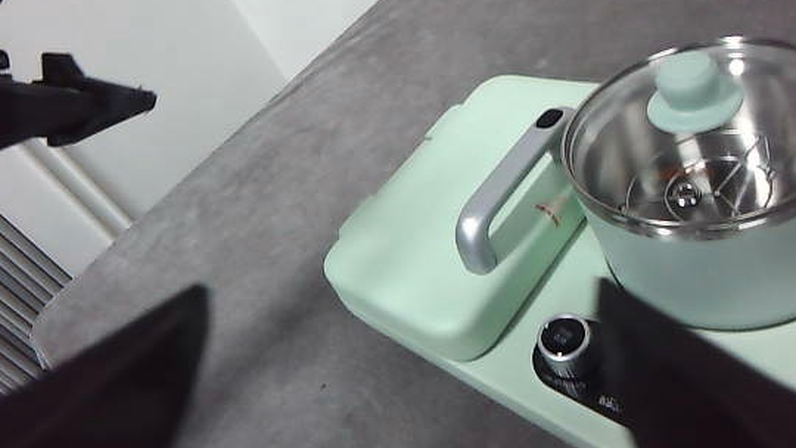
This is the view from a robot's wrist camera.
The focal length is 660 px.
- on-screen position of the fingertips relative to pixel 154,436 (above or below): above
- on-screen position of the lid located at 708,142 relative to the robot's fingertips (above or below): above
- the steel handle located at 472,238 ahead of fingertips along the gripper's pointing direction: 27.6 cm
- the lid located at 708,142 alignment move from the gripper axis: right 16.7 cm, down 5.9 cm
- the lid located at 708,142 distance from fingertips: 29.4 cm
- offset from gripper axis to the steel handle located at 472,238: right 4.6 cm, down 14.1 cm
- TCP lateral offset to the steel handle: right 4.6 cm
